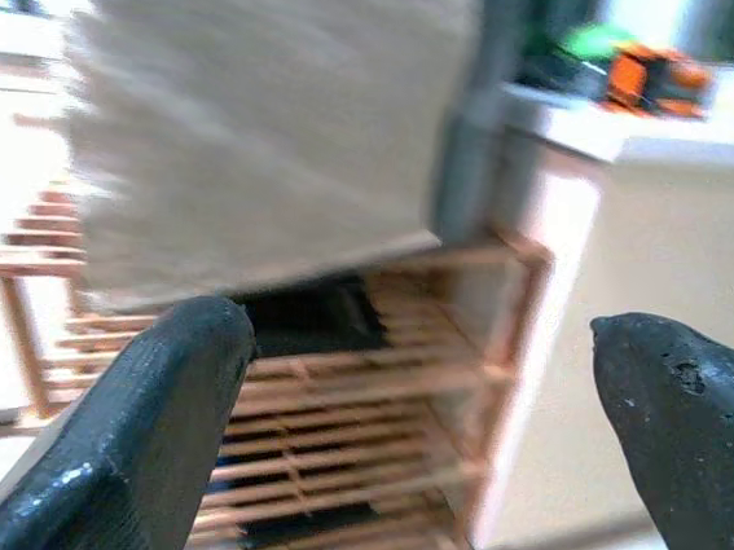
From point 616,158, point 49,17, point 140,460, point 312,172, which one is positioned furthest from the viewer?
point 616,158

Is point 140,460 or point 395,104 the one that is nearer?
point 140,460

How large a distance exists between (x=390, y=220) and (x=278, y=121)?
0.142 meters

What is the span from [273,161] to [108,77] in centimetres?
12.2

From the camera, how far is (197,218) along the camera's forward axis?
15.54 inches

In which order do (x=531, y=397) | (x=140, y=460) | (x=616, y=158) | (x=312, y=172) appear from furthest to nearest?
1. (x=531, y=397)
2. (x=616, y=158)
3. (x=312, y=172)
4. (x=140, y=460)

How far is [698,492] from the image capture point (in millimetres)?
71

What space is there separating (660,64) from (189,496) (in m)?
0.775

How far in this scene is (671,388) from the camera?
0.075m

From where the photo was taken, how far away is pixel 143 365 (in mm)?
70

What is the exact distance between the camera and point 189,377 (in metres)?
0.074

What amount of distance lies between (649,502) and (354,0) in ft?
1.283

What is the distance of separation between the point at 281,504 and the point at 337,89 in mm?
631

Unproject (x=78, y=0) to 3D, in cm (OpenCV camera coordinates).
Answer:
(-17.3, -16.5, 31.9)

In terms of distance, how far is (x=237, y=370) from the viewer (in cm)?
9.7

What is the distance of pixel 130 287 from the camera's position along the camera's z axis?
1.299 ft

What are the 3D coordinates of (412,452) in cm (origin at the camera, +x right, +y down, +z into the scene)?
(7.6, 29.6, 87.1)

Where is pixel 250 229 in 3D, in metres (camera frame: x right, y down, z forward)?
(-0.092, -0.036, 0.417)

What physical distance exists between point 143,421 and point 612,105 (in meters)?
0.779

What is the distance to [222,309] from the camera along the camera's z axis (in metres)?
0.089

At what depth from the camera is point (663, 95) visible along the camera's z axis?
26.87 inches

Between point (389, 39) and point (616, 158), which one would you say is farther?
point (616, 158)
